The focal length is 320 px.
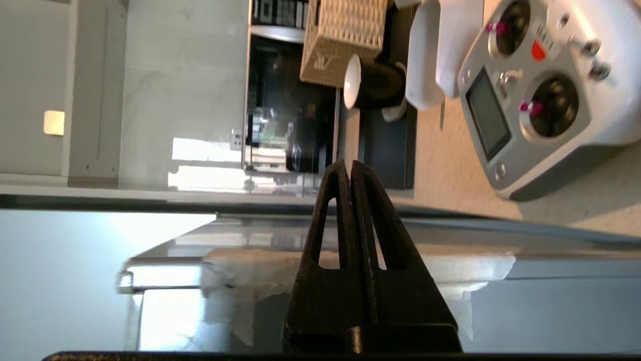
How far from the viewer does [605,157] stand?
0.252 meters

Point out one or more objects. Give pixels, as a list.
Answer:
- counter (450, 165)

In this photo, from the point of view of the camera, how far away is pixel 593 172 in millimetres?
264

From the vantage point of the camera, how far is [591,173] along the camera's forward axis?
26.6 centimetres

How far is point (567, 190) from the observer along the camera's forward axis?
287 millimetres
